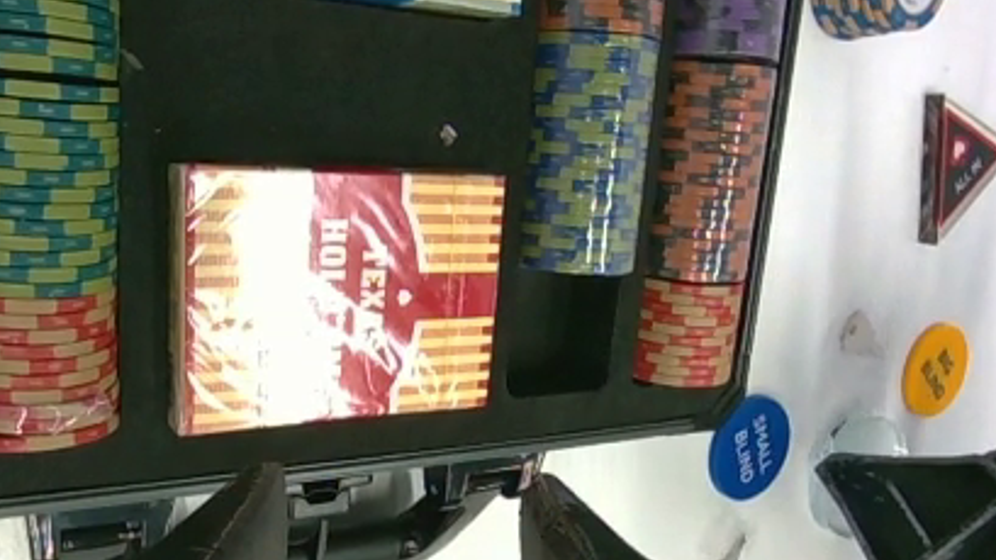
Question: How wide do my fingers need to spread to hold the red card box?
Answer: ~6.3 centimeters

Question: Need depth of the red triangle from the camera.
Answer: ~45.0 centimeters

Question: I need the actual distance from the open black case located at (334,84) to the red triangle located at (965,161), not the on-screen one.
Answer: ~35.9 centimeters

